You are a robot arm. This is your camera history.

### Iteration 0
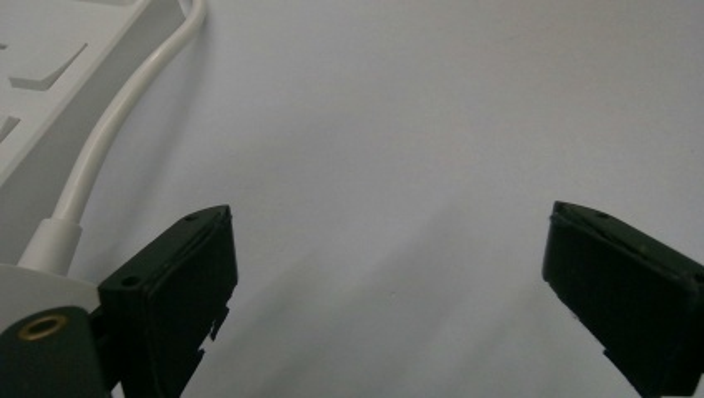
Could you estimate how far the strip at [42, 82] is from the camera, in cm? Close to 13.4 cm.
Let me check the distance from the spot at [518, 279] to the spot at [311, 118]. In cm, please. Around 11.0 cm.
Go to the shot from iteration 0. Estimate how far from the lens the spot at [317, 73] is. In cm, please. 18.3 cm or so.

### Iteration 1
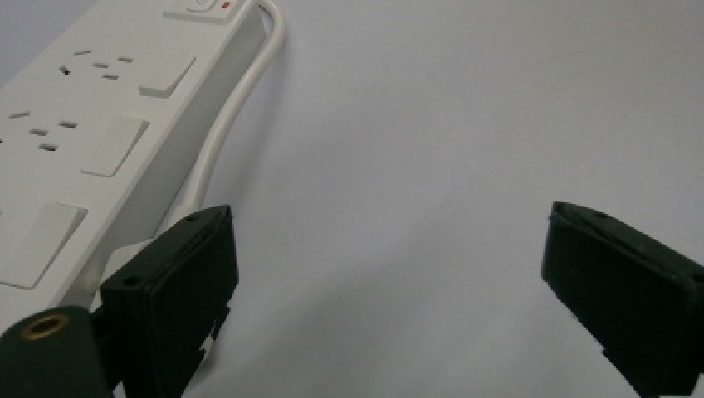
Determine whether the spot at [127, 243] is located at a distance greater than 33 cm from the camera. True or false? false

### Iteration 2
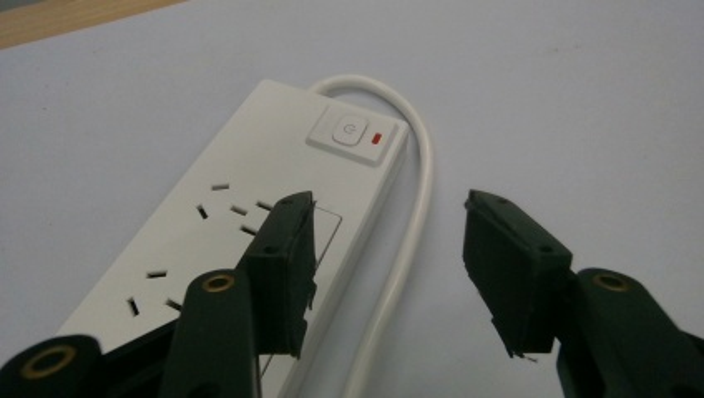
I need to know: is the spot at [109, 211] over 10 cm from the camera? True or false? true
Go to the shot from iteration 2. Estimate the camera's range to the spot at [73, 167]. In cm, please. The camera is 20.0 cm from the spot at [73, 167].
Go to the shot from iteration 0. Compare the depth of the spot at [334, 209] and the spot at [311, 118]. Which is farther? It's the spot at [311, 118].

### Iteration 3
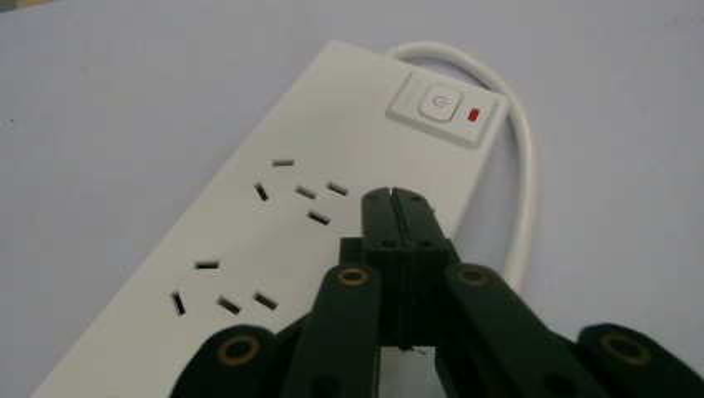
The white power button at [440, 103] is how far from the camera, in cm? The white power button at [440, 103] sits about 14.2 cm away.
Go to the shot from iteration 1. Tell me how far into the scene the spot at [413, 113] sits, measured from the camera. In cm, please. 19.0 cm or so.

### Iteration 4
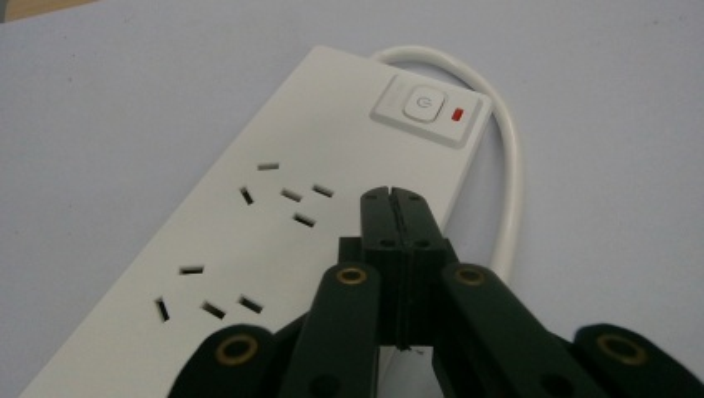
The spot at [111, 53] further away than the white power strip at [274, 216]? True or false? true
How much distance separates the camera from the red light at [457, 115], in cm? The depth is 14.1 cm.

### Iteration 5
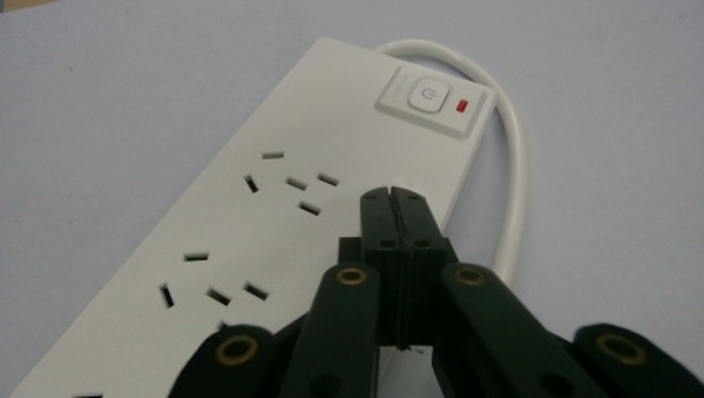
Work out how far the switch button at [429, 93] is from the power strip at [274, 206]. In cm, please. It comes to 7.6 cm.
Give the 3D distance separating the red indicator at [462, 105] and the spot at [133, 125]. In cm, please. Straight line: 15.6 cm.
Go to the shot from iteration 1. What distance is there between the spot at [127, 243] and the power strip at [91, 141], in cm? 4.6 cm or so.
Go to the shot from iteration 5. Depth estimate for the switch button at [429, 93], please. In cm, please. I'd say 14.4 cm.
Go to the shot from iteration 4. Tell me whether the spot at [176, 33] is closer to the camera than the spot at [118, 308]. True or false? false
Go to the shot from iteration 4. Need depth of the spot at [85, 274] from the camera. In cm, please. Depth: 14.1 cm.
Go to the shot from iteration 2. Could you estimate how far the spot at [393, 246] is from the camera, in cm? Looks like 17.3 cm.
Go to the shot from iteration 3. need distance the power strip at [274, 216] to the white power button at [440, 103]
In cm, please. About 7.8 cm, straight-line.
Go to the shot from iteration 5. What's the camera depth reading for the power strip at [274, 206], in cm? 12.2 cm.
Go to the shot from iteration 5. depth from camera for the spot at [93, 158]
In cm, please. It's 16.7 cm away.
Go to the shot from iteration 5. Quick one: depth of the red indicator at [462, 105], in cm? I'd say 14.1 cm.
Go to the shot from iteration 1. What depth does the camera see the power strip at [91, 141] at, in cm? About 14.5 cm from the camera.
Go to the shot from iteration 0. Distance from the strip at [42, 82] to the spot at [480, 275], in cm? About 17.9 cm apart.
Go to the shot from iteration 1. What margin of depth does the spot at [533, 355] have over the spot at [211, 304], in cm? Approximately 4.7 cm.
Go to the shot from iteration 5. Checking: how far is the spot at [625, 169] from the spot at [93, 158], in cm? It comes to 24.0 cm.
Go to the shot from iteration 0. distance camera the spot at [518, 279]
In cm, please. Roughly 13.0 cm from the viewpoint.
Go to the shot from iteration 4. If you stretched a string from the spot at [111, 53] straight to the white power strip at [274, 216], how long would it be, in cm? approx 17.2 cm
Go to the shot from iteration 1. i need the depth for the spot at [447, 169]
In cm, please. The depth is 17.1 cm.
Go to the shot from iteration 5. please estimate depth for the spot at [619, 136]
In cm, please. Somewhere near 16.5 cm.
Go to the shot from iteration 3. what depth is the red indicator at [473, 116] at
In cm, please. It's about 14.0 cm away.
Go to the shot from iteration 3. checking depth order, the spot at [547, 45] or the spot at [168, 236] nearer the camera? Going with the spot at [168, 236].
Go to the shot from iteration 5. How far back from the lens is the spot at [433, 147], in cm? Looks like 13.4 cm.
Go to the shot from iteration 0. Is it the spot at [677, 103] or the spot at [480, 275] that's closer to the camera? The spot at [480, 275] is in front.
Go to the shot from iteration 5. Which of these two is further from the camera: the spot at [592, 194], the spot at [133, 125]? The spot at [133, 125] is further away.
